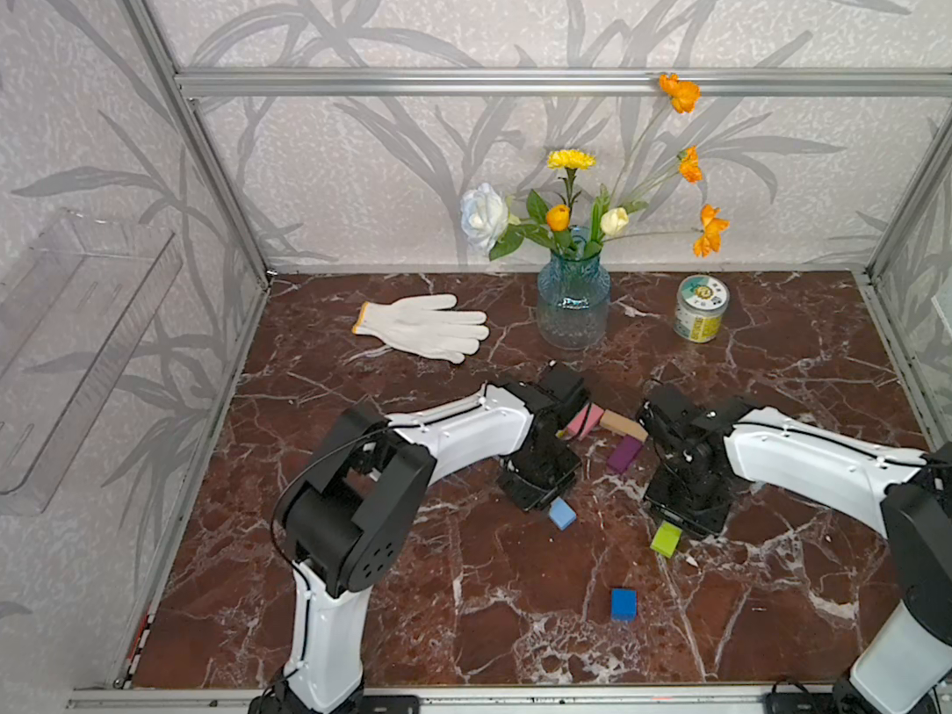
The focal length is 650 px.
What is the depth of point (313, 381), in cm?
107.5
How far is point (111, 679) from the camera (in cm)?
83.5
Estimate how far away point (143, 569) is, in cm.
91.5
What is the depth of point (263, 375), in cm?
108.3
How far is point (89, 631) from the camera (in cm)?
81.7
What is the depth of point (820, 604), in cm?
85.0
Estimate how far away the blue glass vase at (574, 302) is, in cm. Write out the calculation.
Physical size ≈ 11.4 cm
Edges: (538, 302), (609, 302)
Size in the image = 609 - 538 = 71 px
Distance = focal length * physical size / size in the image = 650 * 11.4 / 71 = 104.4 cm
